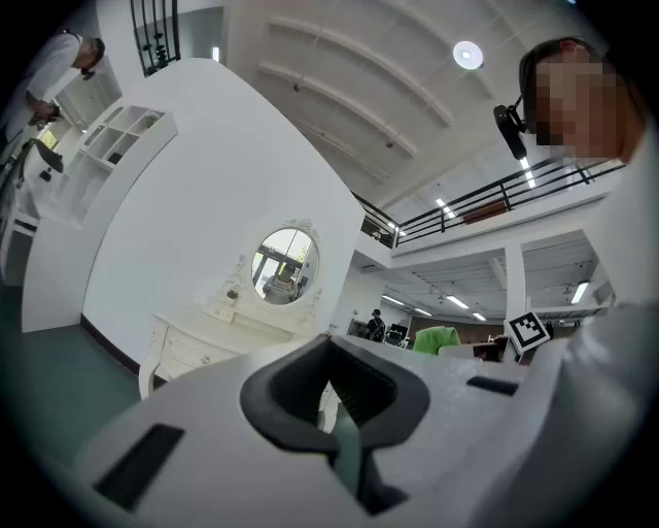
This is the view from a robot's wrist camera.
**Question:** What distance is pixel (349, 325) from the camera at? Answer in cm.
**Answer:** 413

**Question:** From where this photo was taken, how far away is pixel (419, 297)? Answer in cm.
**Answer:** 520

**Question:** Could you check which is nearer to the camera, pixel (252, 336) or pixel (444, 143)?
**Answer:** pixel (252, 336)

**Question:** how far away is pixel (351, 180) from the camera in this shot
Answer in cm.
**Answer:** 540

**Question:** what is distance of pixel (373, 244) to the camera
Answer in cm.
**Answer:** 375

